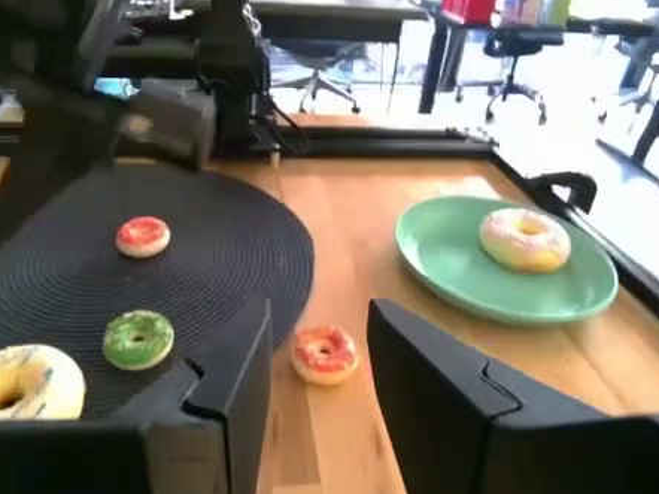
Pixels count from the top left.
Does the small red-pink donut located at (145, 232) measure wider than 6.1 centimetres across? No.
